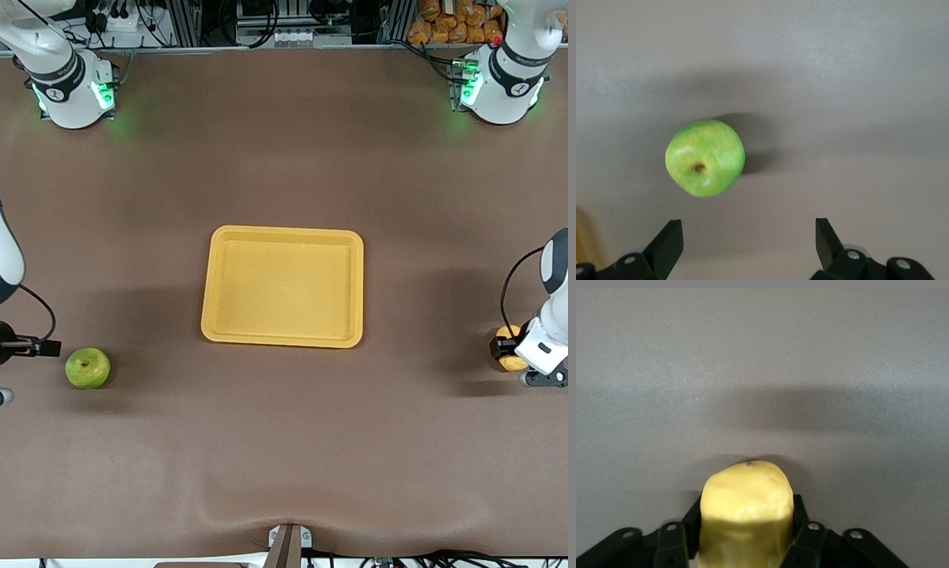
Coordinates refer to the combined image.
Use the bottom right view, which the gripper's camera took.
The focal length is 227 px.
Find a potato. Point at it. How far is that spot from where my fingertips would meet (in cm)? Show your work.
Where the fingertips would meet: pixel (750, 515), depth ~ 16.4 cm
Potato: pixel (745, 504), depth ~ 12.4 cm
Ahead = object depth - fingertip depth = 12.4 - 16.4 = -4.0 cm
Right of the fingertips ~ 0.0 cm
Down from the fingertips ~ -2.1 cm
Total distance = sqrt(ahead**2 + right**2 + down**2) = sqrt((-4.0)**2 + 0.0**2 + (-2.1)**2) = 4.5 cm
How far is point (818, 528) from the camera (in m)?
0.11
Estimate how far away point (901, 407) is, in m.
0.15
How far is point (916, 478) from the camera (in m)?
0.16
